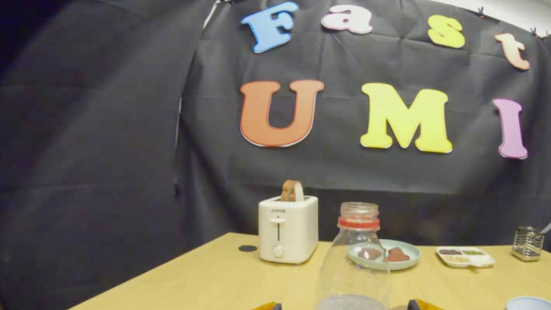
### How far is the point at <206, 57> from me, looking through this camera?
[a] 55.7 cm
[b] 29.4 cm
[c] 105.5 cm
c

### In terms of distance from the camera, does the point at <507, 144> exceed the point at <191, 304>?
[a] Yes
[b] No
a

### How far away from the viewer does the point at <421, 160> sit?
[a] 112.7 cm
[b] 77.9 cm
b

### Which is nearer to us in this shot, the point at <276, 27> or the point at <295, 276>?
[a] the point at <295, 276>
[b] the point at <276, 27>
a

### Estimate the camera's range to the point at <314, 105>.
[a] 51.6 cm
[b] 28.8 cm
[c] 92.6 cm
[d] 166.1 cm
c

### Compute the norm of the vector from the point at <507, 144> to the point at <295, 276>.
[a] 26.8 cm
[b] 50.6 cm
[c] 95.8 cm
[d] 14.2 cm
c

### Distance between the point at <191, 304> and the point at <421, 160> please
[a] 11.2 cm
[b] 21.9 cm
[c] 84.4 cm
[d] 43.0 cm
c

